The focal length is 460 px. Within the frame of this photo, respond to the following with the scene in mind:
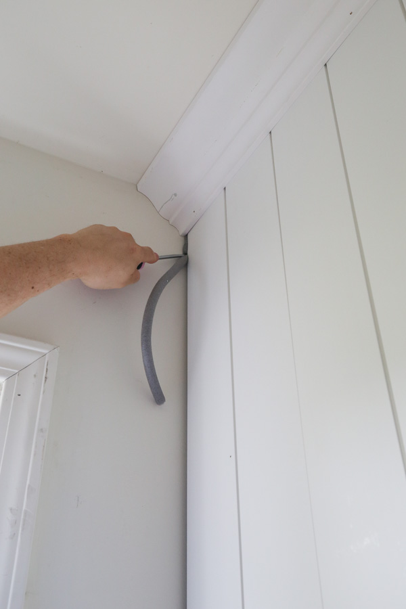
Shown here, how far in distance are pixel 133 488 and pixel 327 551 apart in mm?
388

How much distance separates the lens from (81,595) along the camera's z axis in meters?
0.72

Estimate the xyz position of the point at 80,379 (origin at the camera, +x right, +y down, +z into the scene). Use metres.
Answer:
(-0.23, 0.14, 0.85)

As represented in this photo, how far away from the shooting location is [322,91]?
2.52ft

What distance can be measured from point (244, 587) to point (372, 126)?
0.68 m

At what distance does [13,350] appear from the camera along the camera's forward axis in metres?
0.79

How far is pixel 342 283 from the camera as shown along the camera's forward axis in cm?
62

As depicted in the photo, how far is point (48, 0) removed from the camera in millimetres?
803

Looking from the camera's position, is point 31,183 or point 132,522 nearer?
point 132,522

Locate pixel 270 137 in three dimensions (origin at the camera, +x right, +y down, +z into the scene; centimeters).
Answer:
(13, -32, 88)

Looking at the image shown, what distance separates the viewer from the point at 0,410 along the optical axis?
2.52 feet

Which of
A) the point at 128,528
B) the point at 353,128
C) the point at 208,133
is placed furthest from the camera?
the point at 208,133

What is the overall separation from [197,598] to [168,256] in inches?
25.7

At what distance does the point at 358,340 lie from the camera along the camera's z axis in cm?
57

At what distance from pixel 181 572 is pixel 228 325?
0.45 meters

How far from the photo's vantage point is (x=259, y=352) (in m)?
0.75

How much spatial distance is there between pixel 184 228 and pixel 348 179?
0.53 metres

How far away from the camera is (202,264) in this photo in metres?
1.02

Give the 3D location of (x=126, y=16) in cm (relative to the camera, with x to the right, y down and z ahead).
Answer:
(-14, -52, 82)

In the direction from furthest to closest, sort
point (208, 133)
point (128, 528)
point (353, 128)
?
1. point (208, 133)
2. point (128, 528)
3. point (353, 128)

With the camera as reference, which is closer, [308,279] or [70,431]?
[308,279]

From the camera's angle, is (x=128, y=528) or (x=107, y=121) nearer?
(x=128, y=528)

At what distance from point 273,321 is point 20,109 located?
708 mm
